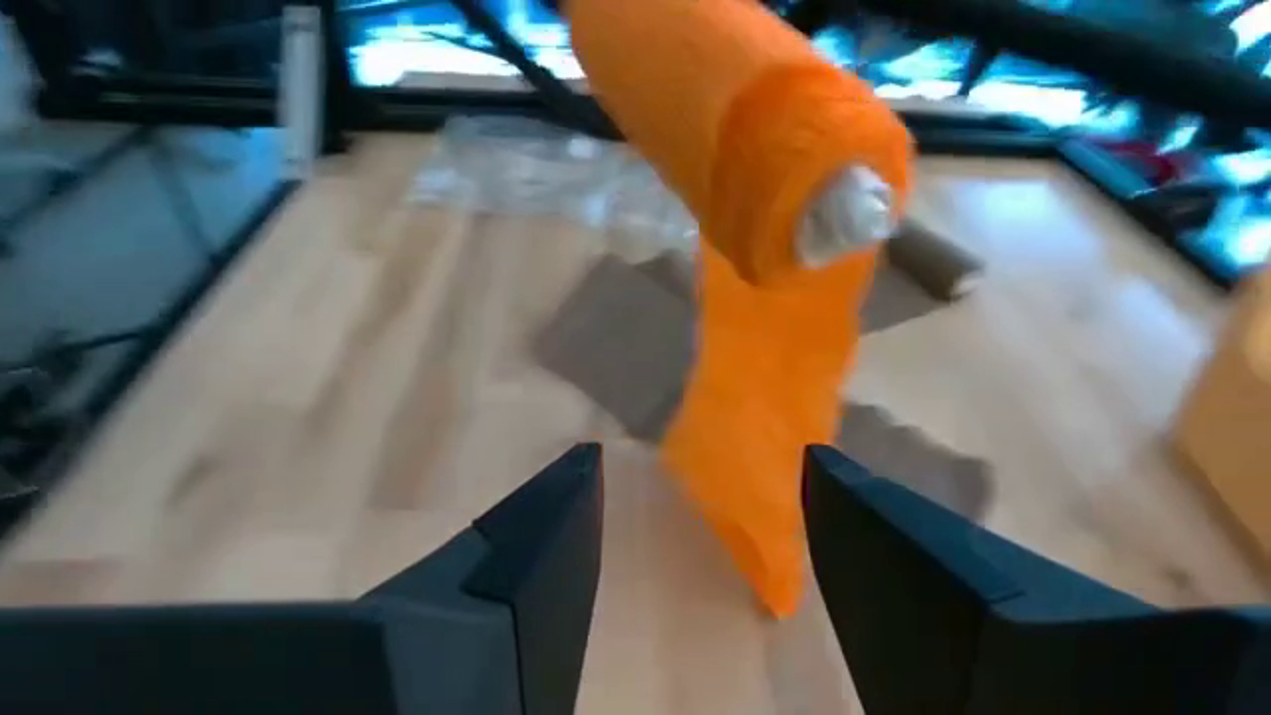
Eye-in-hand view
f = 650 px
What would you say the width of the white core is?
around 1.5cm
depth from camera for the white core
around 9.4cm
